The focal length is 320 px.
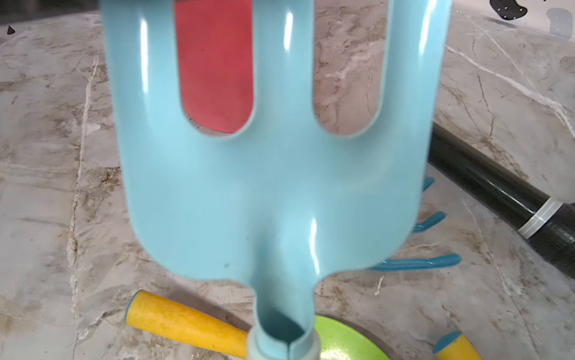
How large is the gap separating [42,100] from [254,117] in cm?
47.1

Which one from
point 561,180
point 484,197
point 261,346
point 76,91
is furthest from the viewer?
point 76,91

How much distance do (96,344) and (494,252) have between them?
0.345 metres

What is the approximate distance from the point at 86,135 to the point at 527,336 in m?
0.471

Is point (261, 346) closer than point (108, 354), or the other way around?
point (261, 346)

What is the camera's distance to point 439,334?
0.244m

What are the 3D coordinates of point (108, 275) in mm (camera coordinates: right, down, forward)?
(-163, 82, 282)

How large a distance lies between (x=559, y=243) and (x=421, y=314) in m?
0.116

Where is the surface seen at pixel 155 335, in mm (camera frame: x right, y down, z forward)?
(-109, 120, 253)

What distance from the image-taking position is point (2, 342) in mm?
254

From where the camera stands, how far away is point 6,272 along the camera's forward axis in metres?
0.288

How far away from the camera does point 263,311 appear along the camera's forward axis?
73 mm

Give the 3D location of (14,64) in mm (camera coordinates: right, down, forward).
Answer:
(-388, -152, 458)

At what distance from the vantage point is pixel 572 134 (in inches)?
13.47

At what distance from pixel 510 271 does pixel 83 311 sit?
1.203 feet

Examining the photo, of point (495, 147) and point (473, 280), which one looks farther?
point (495, 147)

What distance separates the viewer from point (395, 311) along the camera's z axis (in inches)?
10.01

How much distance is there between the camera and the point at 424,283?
266 millimetres

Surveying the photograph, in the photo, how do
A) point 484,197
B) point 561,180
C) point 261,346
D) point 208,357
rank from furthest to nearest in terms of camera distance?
point 561,180, point 484,197, point 208,357, point 261,346

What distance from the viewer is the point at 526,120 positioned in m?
0.356

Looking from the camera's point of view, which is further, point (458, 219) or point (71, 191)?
point (71, 191)

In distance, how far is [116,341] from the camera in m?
0.251

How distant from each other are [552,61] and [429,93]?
0.457 meters
